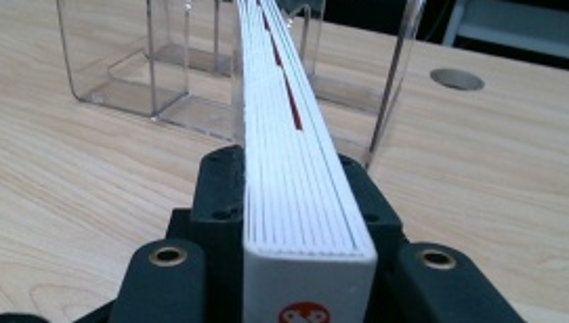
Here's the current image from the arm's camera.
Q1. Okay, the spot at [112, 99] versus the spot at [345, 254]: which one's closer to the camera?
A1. The spot at [345, 254]

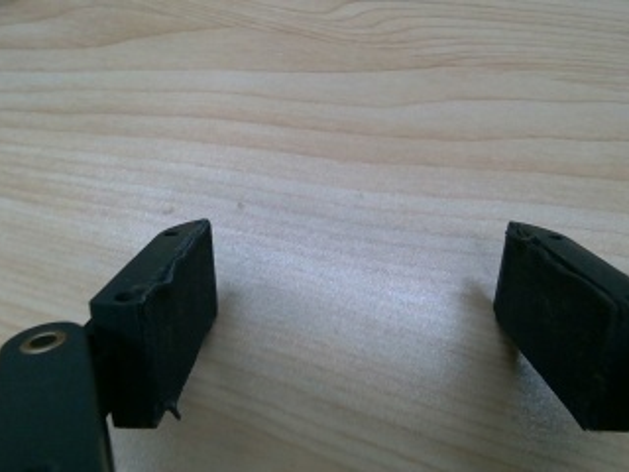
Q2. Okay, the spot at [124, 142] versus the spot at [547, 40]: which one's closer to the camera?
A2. The spot at [124, 142]

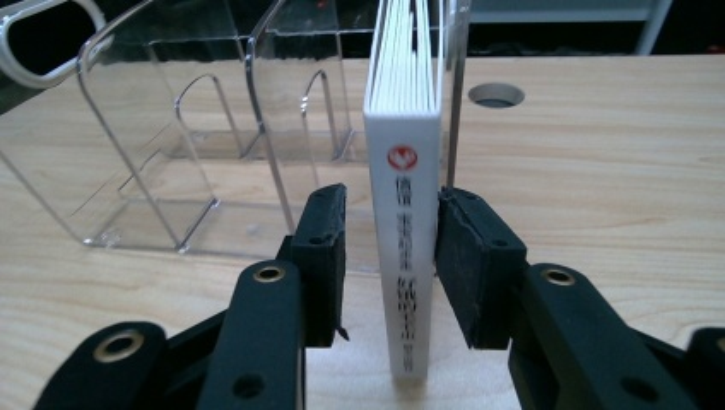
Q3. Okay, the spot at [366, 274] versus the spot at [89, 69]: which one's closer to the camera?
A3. The spot at [89, 69]

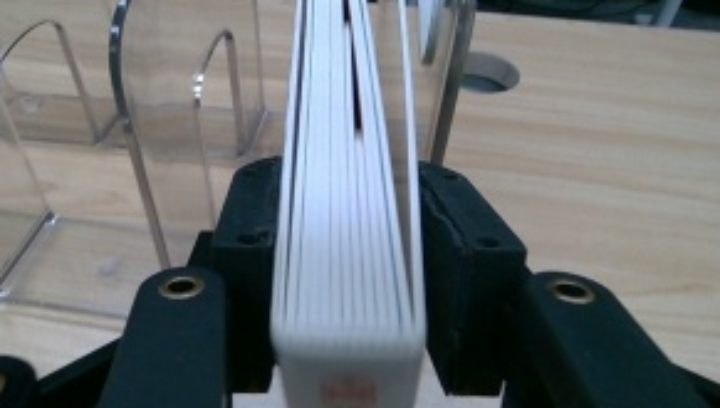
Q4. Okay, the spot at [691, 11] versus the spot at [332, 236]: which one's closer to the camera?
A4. The spot at [332, 236]

